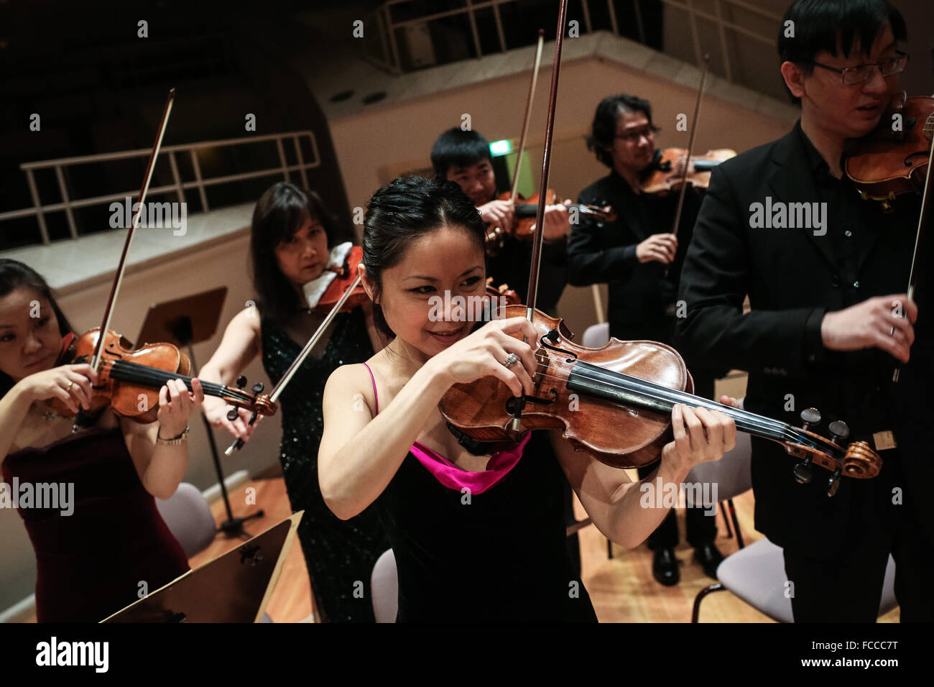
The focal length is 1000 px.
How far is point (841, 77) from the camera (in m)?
1.720
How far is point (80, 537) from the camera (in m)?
2.163
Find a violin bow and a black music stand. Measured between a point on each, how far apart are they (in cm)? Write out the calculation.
Violin bow: pixel (127, 242), depth ≈ 205.5 cm
Black music stand: pixel (189, 333), depth ≈ 312.6 cm
Difference across the image ≈ 24.5 cm
Depth difference = 312.6 - 205.5 = 107.1 cm
Total distance = √(difference across the image² + depth difference²) = √(24.5² + 107.1²) = 109.9 cm
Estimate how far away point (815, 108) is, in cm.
177.8
